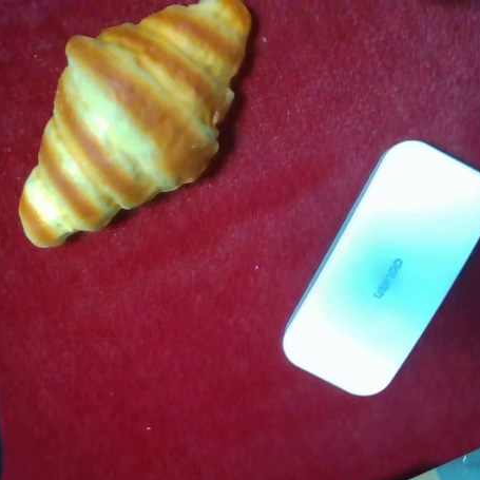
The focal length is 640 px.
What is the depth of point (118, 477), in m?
0.376
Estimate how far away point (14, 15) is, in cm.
33.0
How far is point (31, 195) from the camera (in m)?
0.320
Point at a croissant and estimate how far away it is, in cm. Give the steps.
Pixel: (144, 99)
Opposite edges: (55, 98), (217, 147)
Size in pixels = √((217 − 55)² + (147 − 98)²) = 169 px
Real size ≈ 8.0 cm
Distance = focal length × real size / size in pixels = 640 × 8.0 / 169 = 30.3 cm
